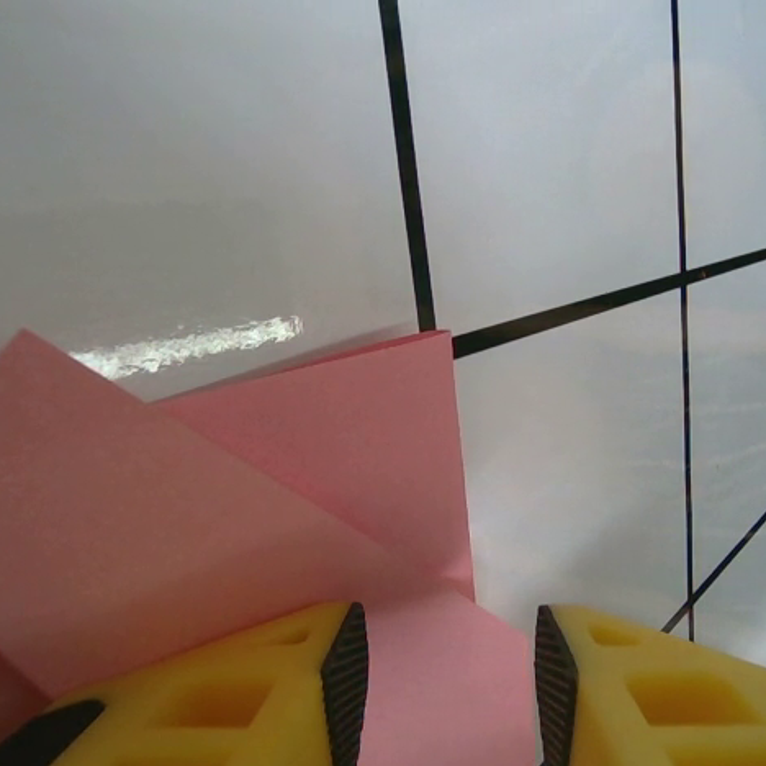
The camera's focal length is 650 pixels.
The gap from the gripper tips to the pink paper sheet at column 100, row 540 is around 4.9 centimeters.
